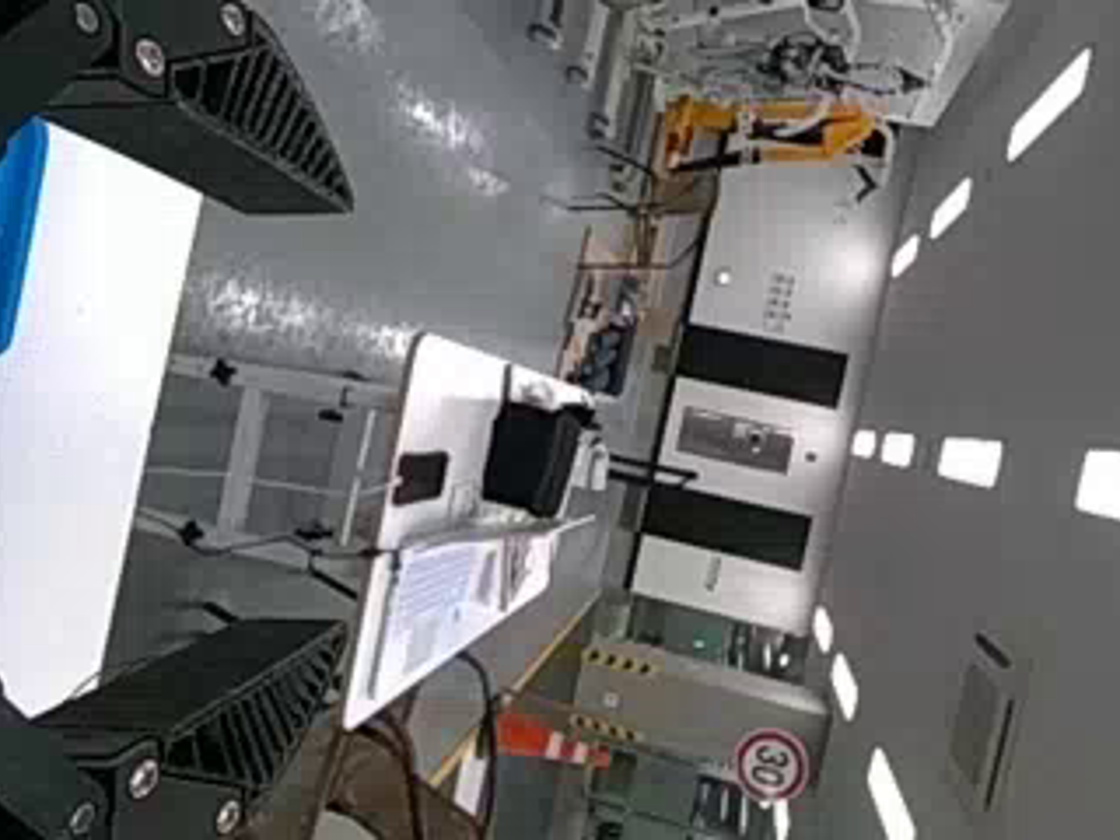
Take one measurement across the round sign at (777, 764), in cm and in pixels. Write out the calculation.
True span ≈ 42.2 cm
Opposite edges: (736, 764), (806, 764)
Apparent span = 806 - 736 = 70 px
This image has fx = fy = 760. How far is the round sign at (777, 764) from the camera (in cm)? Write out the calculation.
Depth = focal length * true span / apparent span = 760 * 42.2 / 70 = 458.2 cm
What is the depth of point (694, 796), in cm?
980.0
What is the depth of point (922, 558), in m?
5.675
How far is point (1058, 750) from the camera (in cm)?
305.5
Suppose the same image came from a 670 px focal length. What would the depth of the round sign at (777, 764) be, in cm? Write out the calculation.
Depth = focal length * true span / apparent span = 670 * 42.2 / 70 = 403.9 cm
